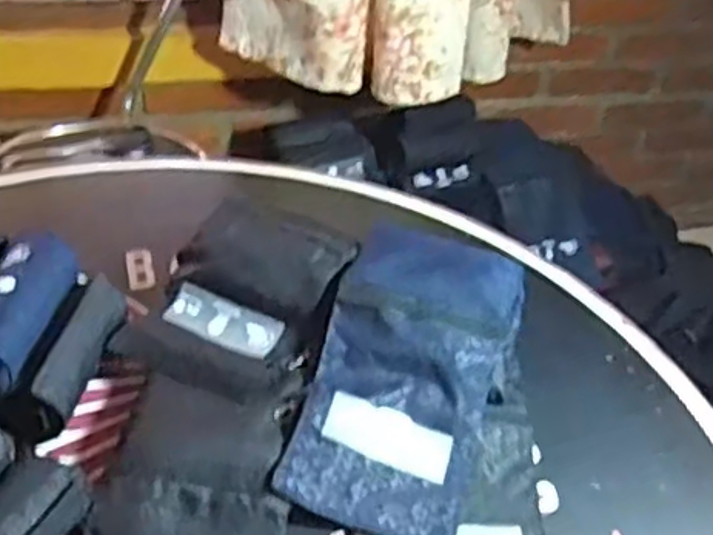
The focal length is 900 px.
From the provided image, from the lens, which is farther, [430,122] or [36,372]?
[430,122]

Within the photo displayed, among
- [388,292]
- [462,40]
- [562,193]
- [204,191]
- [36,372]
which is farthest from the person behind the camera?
[562,193]

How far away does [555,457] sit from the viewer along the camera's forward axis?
75.2 centimetres

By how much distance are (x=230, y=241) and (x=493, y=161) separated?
70.1 centimetres

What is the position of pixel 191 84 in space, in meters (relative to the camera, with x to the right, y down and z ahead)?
(-0.277, -0.308, 1.494)

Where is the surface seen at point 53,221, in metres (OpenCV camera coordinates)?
(-0.409, -0.062, 1.200)

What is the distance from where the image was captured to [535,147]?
142.1 cm

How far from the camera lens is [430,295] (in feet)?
2.532

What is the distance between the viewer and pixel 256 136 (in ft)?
4.857

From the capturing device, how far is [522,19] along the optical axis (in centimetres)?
147.3

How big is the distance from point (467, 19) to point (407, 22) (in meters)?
0.108

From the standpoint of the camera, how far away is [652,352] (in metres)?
0.866

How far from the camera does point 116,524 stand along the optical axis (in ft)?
2.124

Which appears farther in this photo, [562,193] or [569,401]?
[562,193]

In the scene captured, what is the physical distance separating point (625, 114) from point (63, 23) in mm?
1064

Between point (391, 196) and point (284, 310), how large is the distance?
11.57 inches

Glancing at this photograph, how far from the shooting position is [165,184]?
116.0 centimetres

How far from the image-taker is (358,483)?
689mm

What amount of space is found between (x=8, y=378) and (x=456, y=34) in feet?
2.754

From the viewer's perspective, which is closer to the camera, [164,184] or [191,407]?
[191,407]

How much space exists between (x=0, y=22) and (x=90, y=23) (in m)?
0.135

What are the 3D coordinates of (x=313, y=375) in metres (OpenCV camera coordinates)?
(-0.035, 0.088, 0.734)

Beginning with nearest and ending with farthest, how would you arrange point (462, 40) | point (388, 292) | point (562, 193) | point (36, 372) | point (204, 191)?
1. point (36, 372)
2. point (388, 292)
3. point (204, 191)
4. point (462, 40)
5. point (562, 193)
